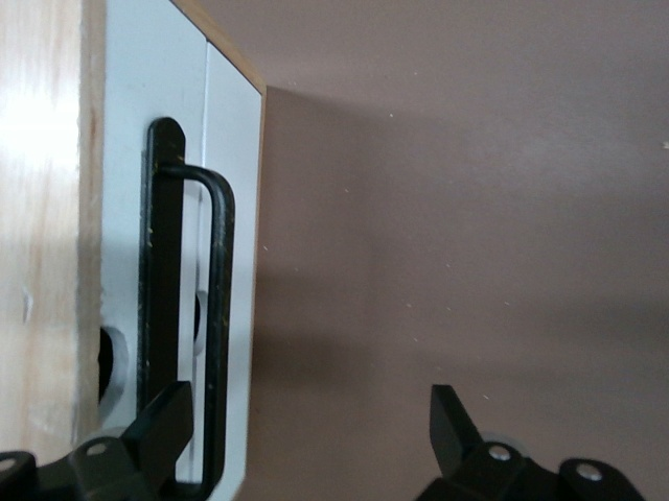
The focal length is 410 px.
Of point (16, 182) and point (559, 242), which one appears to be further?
point (559, 242)

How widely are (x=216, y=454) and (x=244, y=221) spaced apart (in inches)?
6.54

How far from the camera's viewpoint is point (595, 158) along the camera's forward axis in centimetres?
30.8

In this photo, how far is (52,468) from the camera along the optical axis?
0.10 m

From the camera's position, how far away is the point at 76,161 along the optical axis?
0.439ft

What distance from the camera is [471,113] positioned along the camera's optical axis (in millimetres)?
316

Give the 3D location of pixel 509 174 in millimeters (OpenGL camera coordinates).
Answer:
(135, 63, -317)

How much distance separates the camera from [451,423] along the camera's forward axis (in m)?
0.12

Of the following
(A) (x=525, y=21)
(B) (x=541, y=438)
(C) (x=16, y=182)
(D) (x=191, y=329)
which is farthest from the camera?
(B) (x=541, y=438)

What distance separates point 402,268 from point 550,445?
0.621ft

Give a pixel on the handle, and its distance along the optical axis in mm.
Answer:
[217,314], 186 mm

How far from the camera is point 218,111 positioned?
24.5cm

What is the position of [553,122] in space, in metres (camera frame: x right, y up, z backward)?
(0.166, 0.102, -0.310)

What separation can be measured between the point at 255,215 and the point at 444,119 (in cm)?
17.0

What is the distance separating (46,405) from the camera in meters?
0.14

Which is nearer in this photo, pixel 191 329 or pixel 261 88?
pixel 191 329

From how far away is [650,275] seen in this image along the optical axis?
0.31m

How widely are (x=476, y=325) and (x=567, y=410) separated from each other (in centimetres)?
10.1
